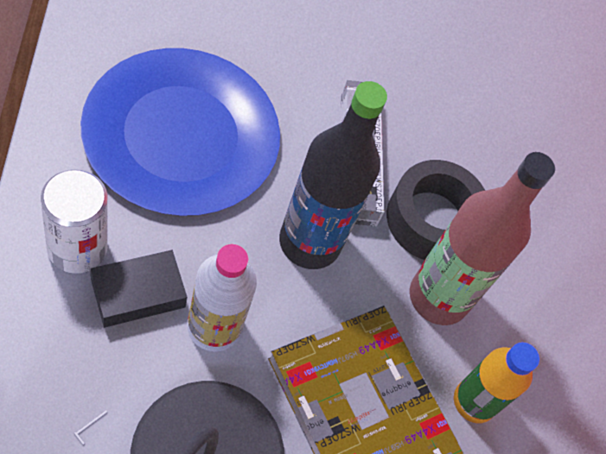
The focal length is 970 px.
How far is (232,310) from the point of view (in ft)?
3.136

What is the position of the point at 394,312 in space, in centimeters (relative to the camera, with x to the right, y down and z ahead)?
(10.6, 9.9, 111.9)

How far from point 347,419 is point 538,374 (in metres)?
0.244

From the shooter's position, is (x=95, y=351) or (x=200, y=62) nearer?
(x=95, y=351)

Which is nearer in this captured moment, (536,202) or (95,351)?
(95,351)

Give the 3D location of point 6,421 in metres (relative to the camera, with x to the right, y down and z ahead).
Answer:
(-0.301, 0.198, 0.985)

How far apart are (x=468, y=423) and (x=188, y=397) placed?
0.312 m

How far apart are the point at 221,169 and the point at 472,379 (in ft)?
1.264

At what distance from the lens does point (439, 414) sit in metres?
1.045

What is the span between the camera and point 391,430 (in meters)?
1.027

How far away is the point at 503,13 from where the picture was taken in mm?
1363

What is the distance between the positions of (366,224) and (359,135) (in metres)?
0.264

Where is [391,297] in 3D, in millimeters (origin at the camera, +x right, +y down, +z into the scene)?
(103, 82, 1127)

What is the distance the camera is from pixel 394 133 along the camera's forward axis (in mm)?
1235

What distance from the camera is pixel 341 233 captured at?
3.454 ft

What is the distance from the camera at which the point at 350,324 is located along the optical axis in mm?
1075

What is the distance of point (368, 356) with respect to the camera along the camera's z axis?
1.062 meters

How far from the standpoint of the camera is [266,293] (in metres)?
1.101

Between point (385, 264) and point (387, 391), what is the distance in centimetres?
16.6

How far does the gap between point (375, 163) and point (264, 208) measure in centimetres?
22.6
